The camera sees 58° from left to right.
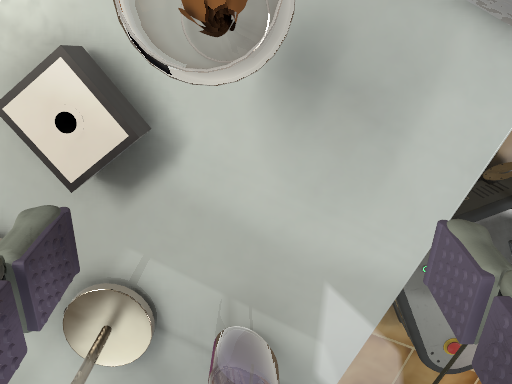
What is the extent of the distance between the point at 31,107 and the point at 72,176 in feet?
0.227

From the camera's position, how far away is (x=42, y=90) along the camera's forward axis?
0.400m

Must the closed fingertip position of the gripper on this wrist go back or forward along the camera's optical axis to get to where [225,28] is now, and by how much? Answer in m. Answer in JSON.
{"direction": "forward", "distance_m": 0.180}

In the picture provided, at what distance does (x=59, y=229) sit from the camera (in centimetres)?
12.6

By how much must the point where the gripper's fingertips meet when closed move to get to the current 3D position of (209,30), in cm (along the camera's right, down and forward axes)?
(-3.2, -12.9, 18.4)

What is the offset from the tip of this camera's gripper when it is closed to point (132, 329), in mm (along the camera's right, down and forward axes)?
(-137, 137, 371)

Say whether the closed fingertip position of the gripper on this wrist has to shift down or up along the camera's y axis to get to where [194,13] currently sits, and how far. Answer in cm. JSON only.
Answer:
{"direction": "up", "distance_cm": 13.7}

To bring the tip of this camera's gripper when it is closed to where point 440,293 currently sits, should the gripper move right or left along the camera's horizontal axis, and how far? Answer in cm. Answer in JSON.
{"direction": "right", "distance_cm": 5.3}

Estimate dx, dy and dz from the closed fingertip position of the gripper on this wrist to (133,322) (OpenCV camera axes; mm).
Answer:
(-135, 129, 369)

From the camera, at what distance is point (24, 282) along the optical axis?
0.363ft

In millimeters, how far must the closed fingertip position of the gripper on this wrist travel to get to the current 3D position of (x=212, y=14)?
215

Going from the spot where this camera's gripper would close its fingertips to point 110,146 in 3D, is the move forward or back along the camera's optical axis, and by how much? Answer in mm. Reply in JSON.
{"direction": "forward", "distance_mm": 275}

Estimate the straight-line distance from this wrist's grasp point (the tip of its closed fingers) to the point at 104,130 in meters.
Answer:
0.311

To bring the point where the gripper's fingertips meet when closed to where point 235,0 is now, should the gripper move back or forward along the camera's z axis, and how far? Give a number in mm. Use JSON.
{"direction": "forward", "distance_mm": 169}

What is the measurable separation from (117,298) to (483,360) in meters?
0.448

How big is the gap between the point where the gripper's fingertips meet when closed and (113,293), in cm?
40.1

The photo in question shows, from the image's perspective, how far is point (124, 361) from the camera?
523 mm

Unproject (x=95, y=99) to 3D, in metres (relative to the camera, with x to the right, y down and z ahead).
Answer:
(-0.141, -0.081, 0.402)

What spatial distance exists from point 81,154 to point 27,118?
5.5cm

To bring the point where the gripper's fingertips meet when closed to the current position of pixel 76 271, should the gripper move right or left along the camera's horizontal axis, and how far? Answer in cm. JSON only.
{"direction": "left", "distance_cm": 5.4}
